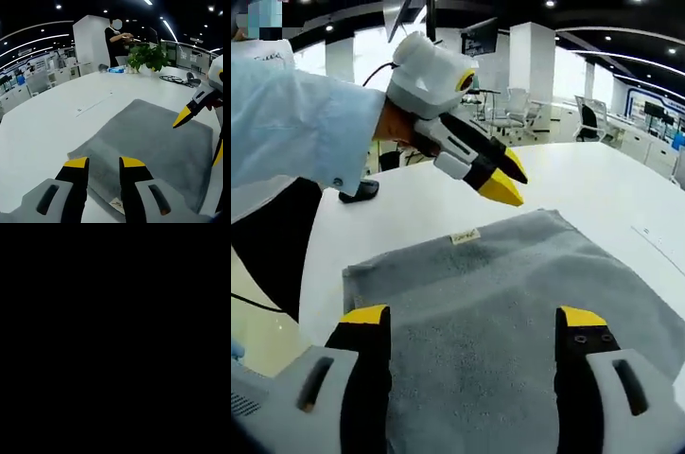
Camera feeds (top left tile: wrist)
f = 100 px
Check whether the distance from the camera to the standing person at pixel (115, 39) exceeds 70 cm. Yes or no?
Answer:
Yes.
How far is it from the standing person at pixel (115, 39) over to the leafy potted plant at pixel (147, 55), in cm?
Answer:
94.5 cm.
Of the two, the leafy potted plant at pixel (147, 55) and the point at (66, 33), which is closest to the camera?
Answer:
The leafy potted plant at pixel (147, 55).
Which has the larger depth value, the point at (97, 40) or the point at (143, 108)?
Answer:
The point at (97, 40).
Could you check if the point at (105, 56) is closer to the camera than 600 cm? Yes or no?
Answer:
Yes.
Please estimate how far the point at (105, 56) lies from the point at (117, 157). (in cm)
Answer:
352.3 cm.
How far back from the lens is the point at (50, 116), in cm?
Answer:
37.4 cm.
